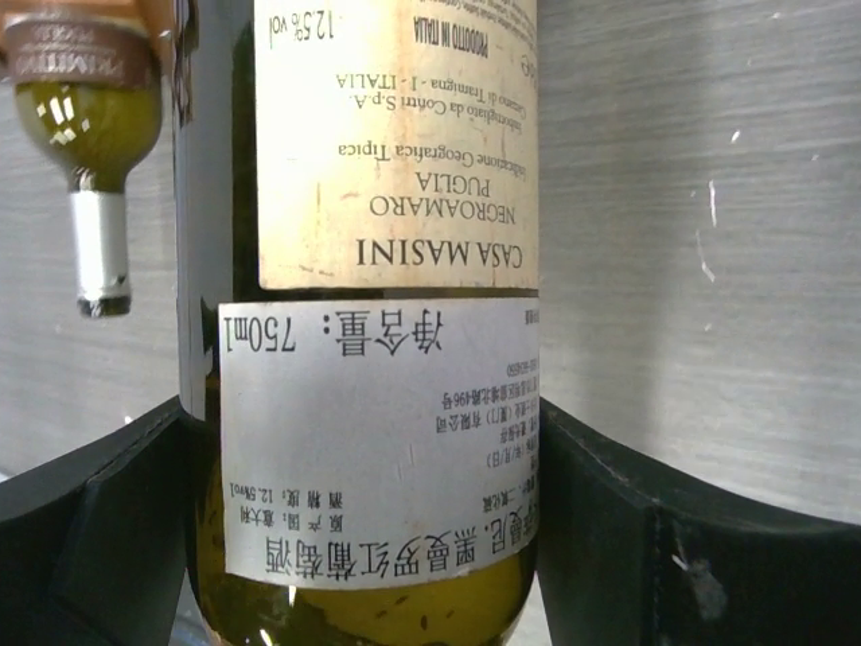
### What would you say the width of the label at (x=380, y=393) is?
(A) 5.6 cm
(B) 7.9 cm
A

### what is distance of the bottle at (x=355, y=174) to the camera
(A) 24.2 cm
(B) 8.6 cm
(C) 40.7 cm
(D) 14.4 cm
B

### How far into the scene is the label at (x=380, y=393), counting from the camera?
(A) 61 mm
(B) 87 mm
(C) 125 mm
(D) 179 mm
B

